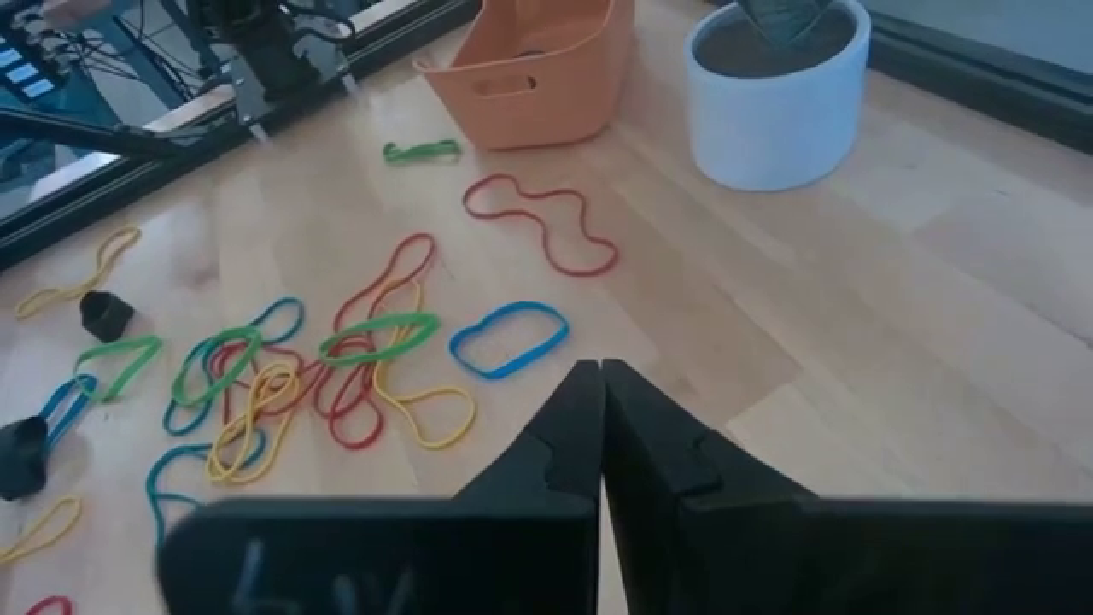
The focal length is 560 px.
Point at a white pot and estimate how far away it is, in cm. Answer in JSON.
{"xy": [772, 122], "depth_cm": 29.9}
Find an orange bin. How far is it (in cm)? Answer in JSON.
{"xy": [530, 84], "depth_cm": 37.1}
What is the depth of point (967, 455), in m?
0.22
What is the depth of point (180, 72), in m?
1.71
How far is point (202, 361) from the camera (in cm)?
38.3
